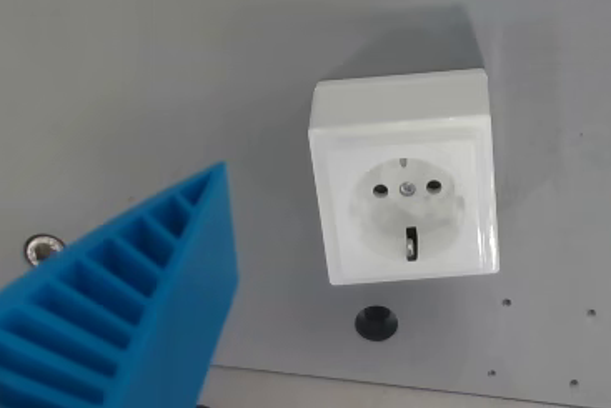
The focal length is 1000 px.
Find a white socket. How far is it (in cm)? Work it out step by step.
Location: (402, 145)
Opposite edges: (396, 77), (411, 278)
Size in the image = √((411 − 396)² + (278 − 77)²) = 202 px
Physical size ≈ 7.3 cm
Distance from the camera = focal length × physical size ÷ size in the image = 1000 × 7.3 ÷ 202 = 36.1 cm
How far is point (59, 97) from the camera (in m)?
0.375
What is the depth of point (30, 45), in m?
0.366
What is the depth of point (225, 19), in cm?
36.2
